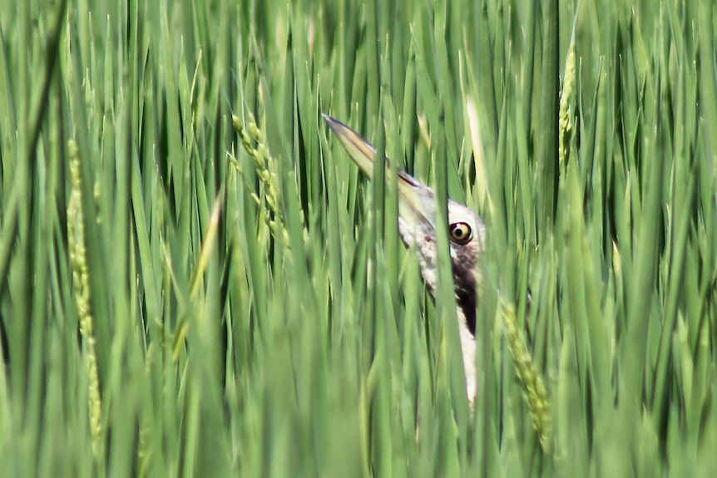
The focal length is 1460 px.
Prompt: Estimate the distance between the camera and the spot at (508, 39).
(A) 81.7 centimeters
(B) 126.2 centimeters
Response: A

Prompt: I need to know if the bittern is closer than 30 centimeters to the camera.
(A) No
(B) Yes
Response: A

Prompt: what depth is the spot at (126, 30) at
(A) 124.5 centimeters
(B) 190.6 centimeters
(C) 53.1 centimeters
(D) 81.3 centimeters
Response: D

